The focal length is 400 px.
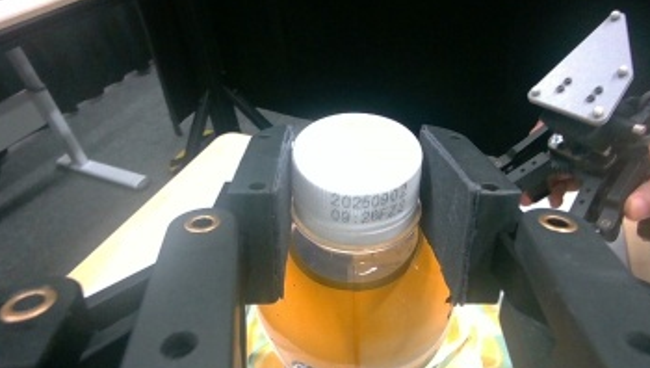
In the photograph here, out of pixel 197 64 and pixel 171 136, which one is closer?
pixel 197 64

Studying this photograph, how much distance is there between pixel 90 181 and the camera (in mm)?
1707

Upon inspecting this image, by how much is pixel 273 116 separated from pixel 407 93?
0.693 m

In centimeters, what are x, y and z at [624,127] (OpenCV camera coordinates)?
(19.1, -3.6, 25.2)

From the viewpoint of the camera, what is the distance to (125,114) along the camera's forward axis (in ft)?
7.004

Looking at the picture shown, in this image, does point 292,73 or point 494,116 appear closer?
point 494,116

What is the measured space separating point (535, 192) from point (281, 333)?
10.84 inches

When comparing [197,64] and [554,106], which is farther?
[197,64]

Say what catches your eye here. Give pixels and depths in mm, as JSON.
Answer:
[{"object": "bottle", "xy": [357, 311], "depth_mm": 108}]

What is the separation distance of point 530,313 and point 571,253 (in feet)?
0.042

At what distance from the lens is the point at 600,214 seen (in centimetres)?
26.8

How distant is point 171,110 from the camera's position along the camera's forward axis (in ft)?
4.911

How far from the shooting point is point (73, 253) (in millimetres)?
1393

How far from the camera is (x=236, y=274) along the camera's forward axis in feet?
0.209

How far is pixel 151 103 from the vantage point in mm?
2210

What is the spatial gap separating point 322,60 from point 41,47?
1.516 m

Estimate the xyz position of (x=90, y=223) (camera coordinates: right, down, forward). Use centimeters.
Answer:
(-87.1, 14.8, 149.9)

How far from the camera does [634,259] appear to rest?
399 millimetres
